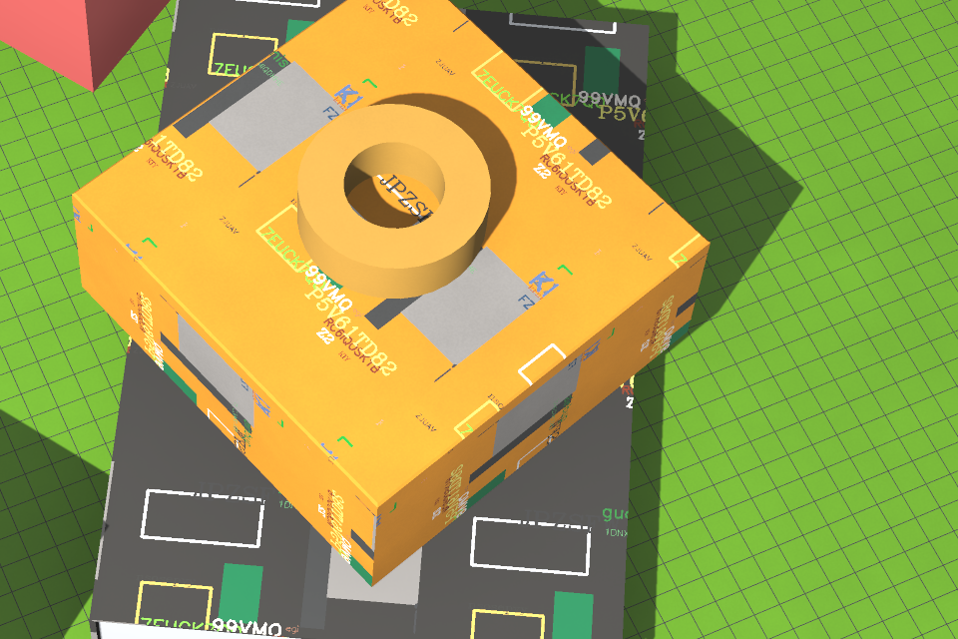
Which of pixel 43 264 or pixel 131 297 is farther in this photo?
pixel 43 264

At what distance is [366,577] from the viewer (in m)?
0.936

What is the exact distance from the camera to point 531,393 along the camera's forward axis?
91.7 cm

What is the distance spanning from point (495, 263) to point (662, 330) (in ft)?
0.235

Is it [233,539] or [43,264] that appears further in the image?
[43,264]

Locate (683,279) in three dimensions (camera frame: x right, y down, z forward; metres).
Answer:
(0.066, -0.013, 0.947)

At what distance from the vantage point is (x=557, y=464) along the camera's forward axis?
96.5 centimetres

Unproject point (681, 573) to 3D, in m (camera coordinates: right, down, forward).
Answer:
(0.068, 0.085, 0.980)

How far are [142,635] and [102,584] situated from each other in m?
0.022

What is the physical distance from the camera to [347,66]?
964 mm

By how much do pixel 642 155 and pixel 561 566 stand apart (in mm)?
162

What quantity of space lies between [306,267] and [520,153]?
0.268 feet

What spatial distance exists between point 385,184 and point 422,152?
21 mm

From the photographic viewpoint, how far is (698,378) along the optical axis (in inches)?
40.01

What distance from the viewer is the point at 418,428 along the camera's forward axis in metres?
0.900

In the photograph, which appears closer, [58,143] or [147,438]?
[147,438]

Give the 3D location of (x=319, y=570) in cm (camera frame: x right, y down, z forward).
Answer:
(-5.1, 8.1, 94.1)

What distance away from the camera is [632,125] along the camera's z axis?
103.2 centimetres

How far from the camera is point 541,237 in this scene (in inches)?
36.86

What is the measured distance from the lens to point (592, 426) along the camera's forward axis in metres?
0.973

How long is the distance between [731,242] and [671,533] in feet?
0.388
